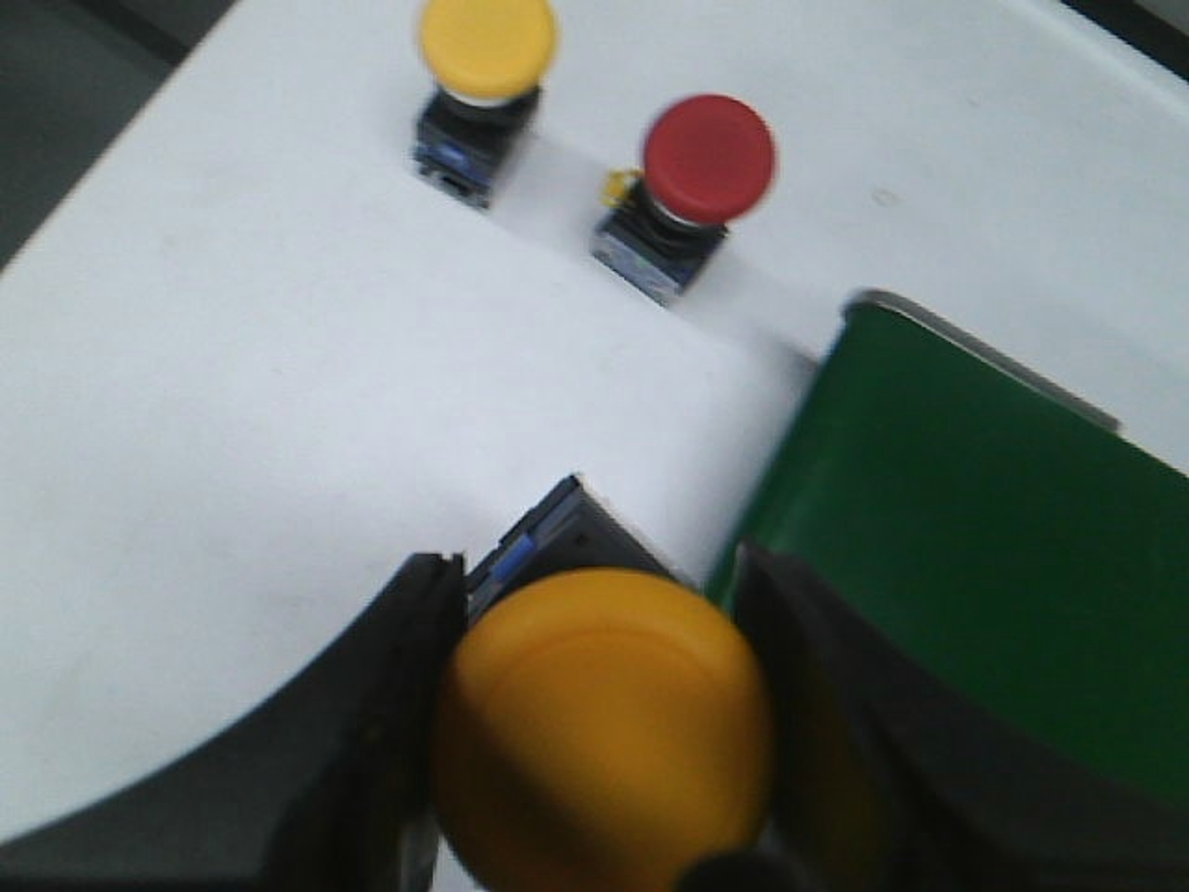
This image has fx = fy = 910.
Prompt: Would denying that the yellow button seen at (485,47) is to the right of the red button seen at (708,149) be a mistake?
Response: no

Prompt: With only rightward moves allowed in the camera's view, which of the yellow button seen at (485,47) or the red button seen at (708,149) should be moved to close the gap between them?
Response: the yellow button

